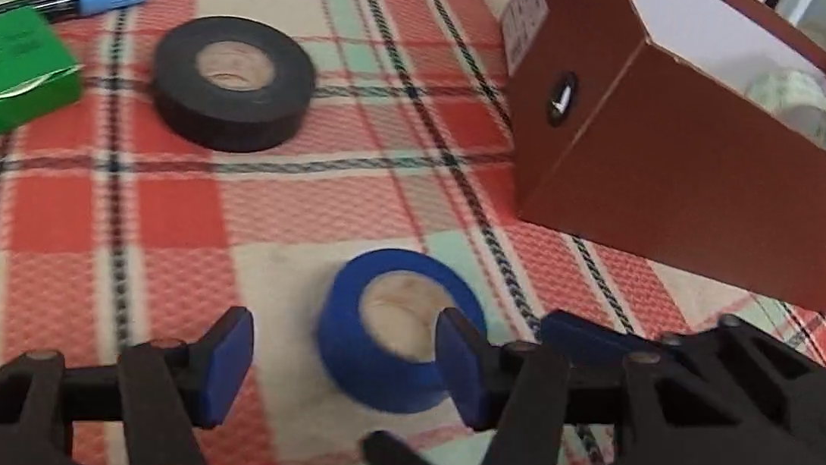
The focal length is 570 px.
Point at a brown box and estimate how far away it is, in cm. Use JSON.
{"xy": [642, 149], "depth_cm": 19.7}
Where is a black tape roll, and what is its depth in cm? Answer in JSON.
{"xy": [234, 84], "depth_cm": 23.2}
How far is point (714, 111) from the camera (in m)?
0.175
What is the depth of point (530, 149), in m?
0.248
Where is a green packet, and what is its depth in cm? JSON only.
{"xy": [2, 70], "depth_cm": 19.6}
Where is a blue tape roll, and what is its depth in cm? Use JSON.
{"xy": [389, 382], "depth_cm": 15.6}
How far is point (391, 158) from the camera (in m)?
0.248
